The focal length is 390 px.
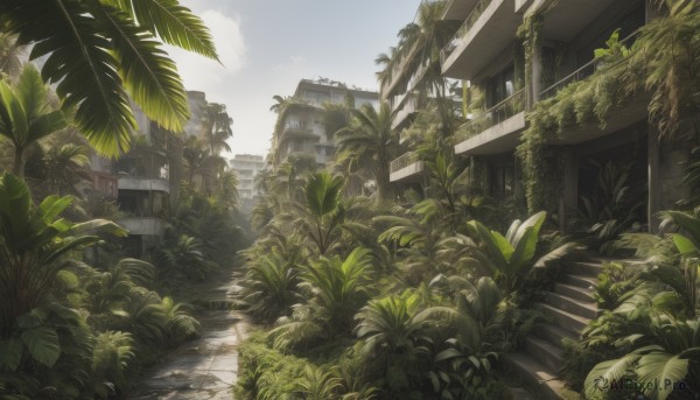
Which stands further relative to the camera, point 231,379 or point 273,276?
point 273,276

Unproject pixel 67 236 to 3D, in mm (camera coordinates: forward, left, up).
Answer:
(8016, 5763, -737)

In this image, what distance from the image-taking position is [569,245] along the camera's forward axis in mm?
8297

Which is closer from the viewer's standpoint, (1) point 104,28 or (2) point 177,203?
(1) point 104,28

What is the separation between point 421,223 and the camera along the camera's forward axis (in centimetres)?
1386

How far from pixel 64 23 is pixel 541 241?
9710 millimetres

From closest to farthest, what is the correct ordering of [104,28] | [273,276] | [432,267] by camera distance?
1. [104,28]
2. [432,267]
3. [273,276]

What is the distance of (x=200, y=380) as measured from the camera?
29.2 feet

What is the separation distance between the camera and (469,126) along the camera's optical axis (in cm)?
1570

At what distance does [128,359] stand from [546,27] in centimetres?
1450

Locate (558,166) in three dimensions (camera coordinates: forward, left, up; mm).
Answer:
(11602, -6140, 998)

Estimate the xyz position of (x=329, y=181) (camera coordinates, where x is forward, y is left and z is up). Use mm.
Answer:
(13758, 714, 653)

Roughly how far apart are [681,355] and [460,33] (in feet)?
49.3

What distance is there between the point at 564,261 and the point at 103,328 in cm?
1124

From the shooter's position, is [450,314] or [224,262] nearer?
[450,314]

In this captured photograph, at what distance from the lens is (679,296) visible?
5.12 m

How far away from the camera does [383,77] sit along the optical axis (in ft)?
109

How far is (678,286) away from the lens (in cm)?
514

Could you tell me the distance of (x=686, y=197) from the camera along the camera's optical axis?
26.8ft

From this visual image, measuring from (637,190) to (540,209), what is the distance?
2310 millimetres

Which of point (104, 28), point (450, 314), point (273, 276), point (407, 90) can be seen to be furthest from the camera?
point (407, 90)

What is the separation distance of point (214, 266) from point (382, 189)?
12303 mm

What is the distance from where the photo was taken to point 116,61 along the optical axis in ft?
14.7
